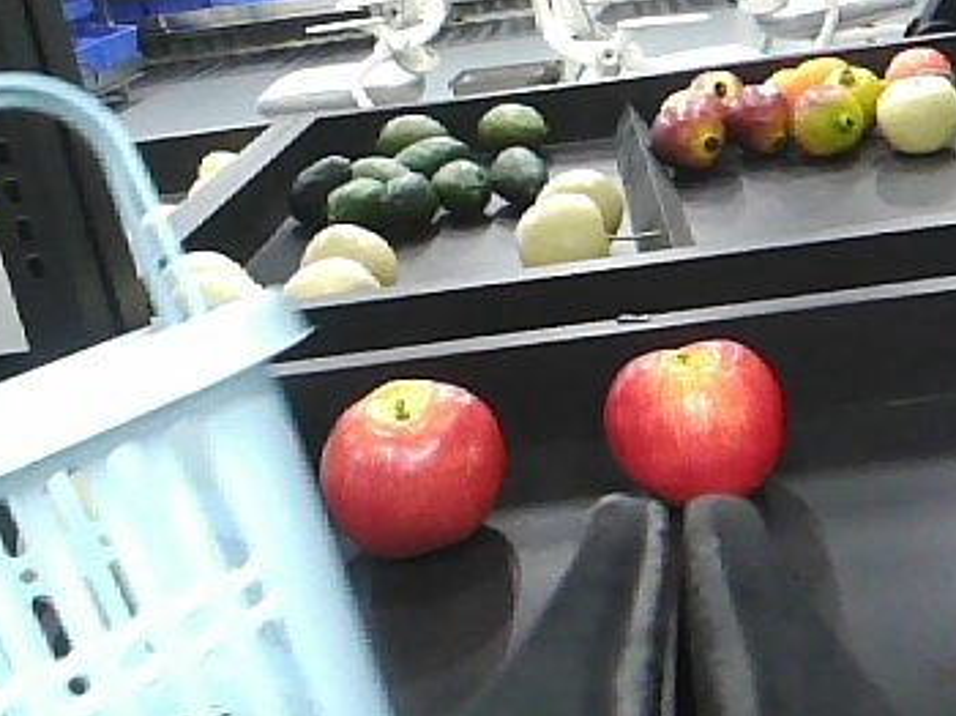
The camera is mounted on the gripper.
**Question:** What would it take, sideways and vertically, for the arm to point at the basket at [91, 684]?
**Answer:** Adjust 17 centimeters left and 19 centimeters down.

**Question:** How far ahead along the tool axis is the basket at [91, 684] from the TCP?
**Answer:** 23 centimeters ahead.

